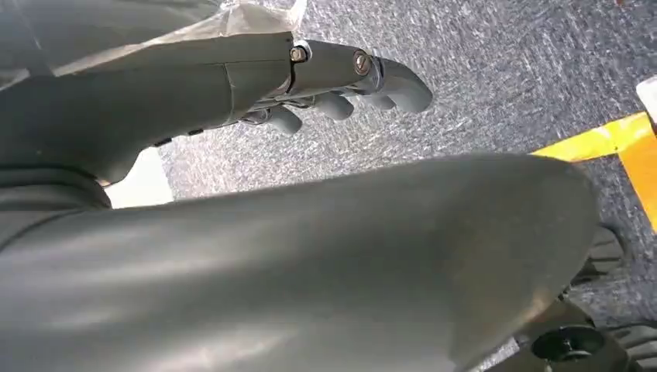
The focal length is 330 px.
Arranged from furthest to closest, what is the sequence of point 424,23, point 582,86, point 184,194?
1. point 184,194
2. point 424,23
3. point 582,86

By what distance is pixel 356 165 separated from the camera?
0.813 meters

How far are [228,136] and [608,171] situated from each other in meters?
1.079

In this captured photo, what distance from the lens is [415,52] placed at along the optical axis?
0.657 meters

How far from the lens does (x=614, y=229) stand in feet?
1.639

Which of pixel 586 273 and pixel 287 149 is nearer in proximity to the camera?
pixel 586 273

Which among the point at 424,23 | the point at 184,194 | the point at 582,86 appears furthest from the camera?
the point at 184,194

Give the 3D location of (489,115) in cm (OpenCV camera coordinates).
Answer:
(27.4, -12.8, 58.7)

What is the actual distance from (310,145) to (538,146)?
0.552m

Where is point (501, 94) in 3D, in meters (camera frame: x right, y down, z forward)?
(0.286, -0.161, 0.566)

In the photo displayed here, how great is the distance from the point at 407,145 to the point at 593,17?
1.168 feet

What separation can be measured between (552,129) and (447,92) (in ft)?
0.626

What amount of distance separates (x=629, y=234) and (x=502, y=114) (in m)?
0.261

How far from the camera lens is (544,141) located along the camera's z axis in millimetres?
536

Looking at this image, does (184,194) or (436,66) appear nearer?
(436,66)

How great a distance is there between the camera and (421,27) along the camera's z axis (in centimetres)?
64.0

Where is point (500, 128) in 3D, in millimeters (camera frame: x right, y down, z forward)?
(290, -105, 578)

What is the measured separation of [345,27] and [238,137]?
1.870ft

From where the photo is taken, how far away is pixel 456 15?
23.30 inches

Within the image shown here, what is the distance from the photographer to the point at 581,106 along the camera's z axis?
495 millimetres

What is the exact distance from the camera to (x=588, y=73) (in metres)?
0.482

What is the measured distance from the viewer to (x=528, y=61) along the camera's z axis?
531 millimetres

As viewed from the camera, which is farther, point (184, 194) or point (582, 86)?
point (184, 194)
